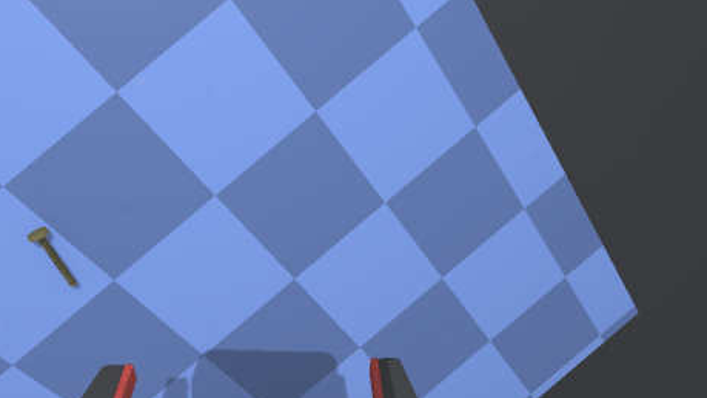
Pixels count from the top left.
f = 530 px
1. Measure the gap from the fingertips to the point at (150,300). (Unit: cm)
approx. 10.0cm
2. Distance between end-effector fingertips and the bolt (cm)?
approx. 10.7cm
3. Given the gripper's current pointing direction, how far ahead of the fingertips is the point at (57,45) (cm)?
approx. 9.3cm
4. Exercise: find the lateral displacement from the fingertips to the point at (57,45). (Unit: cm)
left by 7.0cm
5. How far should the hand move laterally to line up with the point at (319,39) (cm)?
right by 2.0cm
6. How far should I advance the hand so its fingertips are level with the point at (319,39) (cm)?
approx. 11.6cm
